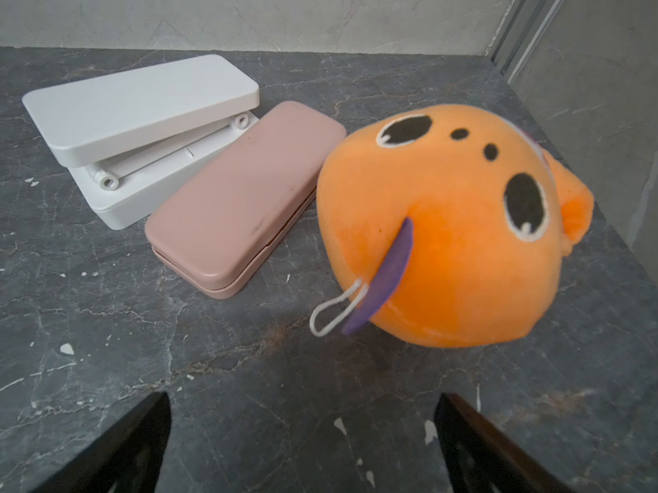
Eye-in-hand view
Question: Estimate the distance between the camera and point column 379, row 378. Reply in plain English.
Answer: The distance from the camera to point column 379, row 378 comes out to 16.5 cm.

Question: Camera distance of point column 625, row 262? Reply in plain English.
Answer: The distance from the camera to point column 625, row 262 is 22.9 cm.

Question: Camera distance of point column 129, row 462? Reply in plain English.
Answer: In this image, the depth of point column 129, row 462 is roughly 6.9 cm.

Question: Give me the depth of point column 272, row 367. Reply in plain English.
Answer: The scene depth at point column 272, row 367 is 16.0 cm.

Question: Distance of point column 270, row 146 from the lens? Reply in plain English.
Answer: In this image, the depth of point column 270, row 146 is roughly 20.8 cm.

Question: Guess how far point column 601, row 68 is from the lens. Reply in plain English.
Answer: Measured from the camera, point column 601, row 68 is 30.9 cm away.

